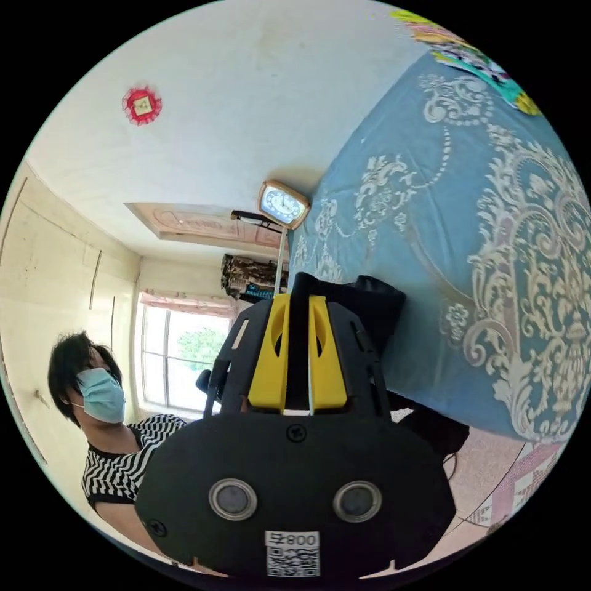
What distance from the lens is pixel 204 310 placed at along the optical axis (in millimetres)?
2856

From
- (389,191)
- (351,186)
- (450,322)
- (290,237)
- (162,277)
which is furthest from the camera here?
(162,277)

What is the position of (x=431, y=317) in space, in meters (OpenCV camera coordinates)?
(0.232, 0.032, 0.248)

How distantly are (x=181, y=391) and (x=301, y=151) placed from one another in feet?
13.997

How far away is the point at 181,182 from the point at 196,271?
88.24 inches

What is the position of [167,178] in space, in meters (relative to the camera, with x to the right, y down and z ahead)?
(-0.902, -0.838, 0.813)

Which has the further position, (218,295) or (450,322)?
(218,295)

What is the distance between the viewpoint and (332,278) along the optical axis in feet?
2.088

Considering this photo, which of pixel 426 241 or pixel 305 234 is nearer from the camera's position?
pixel 426 241

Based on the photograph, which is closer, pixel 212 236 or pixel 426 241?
pixel 426 241

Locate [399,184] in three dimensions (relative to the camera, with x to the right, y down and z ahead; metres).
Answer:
(0.251, -0.283, 0.329)

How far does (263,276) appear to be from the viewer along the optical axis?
2.323 meters

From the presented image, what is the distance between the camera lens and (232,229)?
1.763 metres

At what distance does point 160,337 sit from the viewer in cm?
285.5

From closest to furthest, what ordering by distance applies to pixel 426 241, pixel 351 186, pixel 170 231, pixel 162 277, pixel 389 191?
pixel 426 241 < pixel 389 191 < pixel 351 186 < pixel 170 231 < pixel 162 277

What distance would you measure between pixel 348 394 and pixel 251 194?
51.86 inches

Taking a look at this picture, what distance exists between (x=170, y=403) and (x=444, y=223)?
466.5 cm

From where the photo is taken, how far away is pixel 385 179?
0.376m

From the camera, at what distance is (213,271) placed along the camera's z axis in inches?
115.60

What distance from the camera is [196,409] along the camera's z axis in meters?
2.928

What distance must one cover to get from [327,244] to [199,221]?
5.145 feet

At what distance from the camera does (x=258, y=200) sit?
1063 mm

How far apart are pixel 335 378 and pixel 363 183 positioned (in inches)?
24.18
